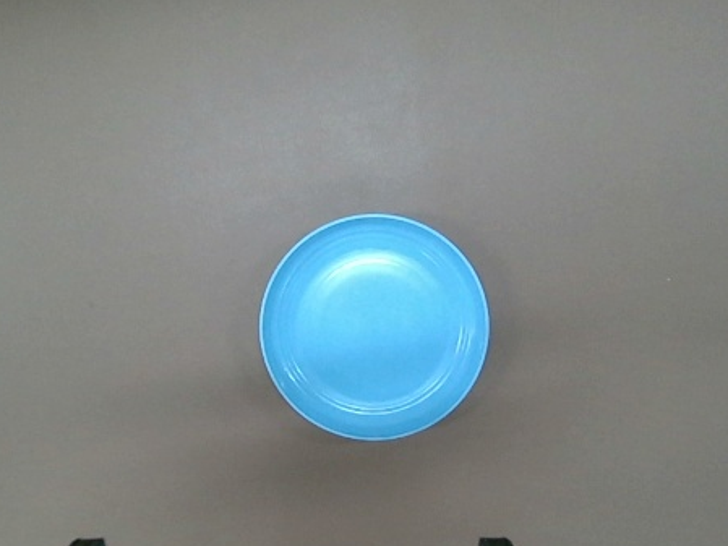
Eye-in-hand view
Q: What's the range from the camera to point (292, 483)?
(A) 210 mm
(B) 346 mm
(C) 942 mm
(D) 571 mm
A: D
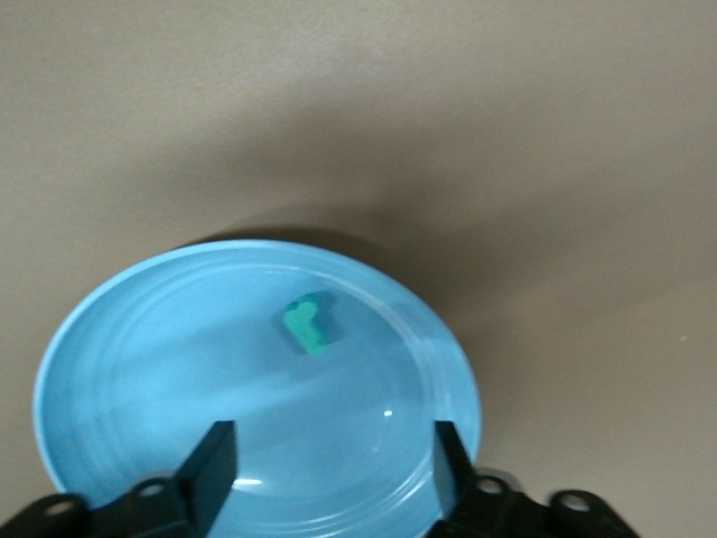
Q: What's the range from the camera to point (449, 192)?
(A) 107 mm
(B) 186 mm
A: B
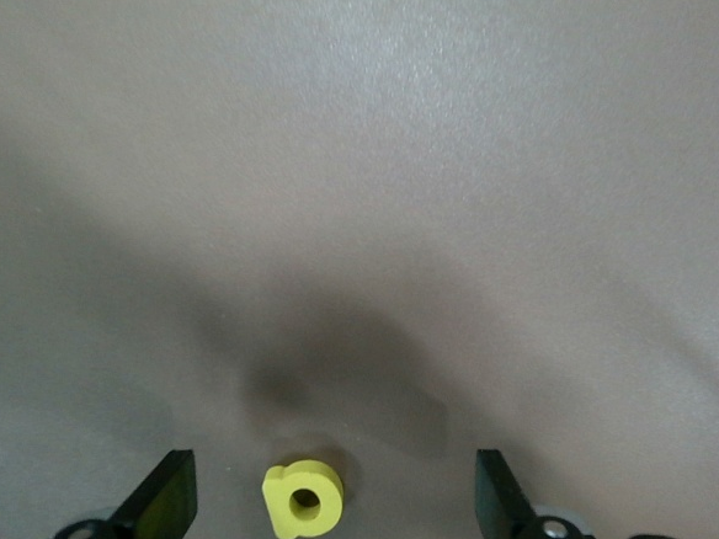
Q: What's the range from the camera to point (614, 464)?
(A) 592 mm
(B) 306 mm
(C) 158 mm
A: C
